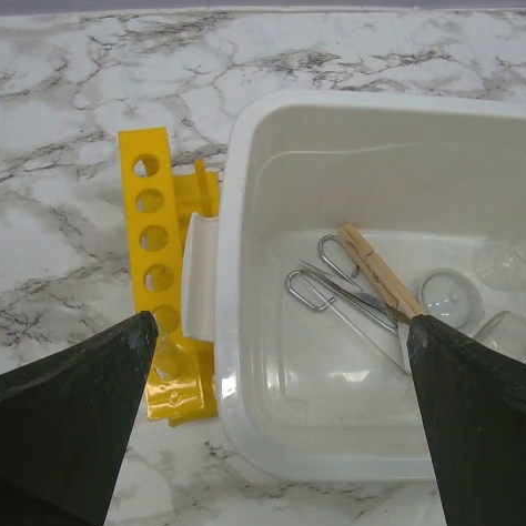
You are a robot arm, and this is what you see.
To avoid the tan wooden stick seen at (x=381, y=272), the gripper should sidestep left.
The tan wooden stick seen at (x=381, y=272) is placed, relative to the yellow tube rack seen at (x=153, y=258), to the right in this shot.
